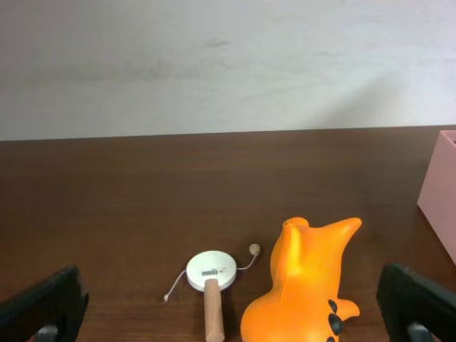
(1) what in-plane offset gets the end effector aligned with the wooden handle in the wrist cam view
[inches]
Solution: left by 0.7 / down by 5.8
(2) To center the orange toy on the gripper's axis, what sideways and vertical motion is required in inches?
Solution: right by 1.8 / down by 4.1
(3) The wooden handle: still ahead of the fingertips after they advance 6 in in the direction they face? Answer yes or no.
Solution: no
